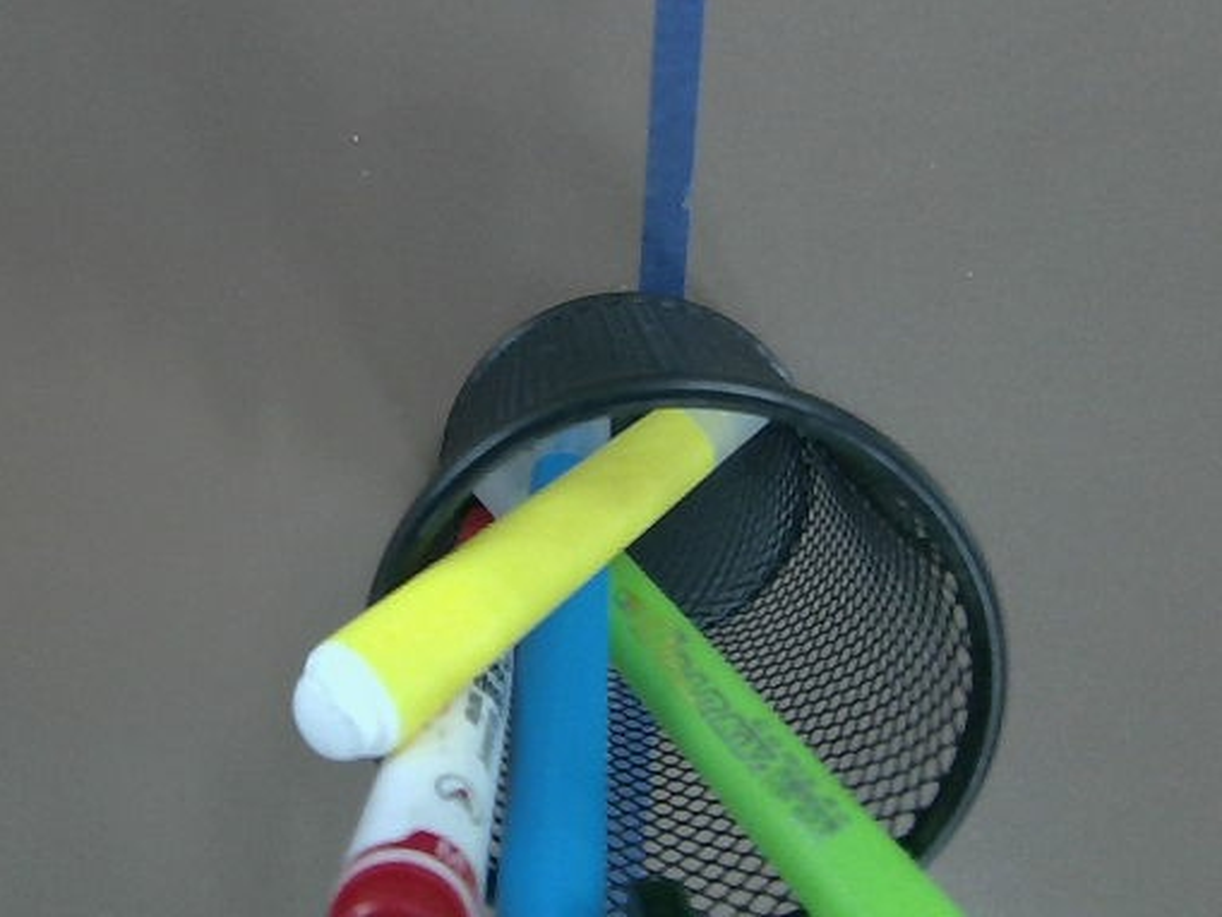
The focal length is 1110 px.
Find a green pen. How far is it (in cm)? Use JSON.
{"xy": [834, 855], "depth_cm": 15.0}
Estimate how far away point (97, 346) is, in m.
0.252
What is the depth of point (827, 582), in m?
0.224
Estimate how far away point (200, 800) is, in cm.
27.4
